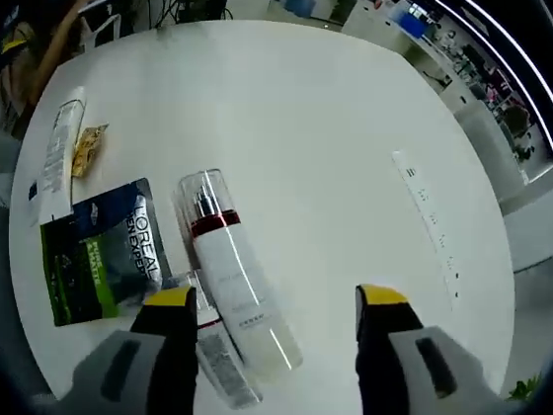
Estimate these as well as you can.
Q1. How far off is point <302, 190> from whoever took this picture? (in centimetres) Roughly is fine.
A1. Roughly 21 cm from the viewpoint.

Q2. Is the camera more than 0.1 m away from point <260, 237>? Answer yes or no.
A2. yes

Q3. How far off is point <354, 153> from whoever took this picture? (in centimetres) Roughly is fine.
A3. I'd say 25 cm.

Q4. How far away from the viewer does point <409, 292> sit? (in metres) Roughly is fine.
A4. The depth is 0.20 m.

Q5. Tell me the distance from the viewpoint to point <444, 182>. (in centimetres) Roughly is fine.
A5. Estimated at 31 cm.

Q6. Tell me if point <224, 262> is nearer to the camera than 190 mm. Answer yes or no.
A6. yes

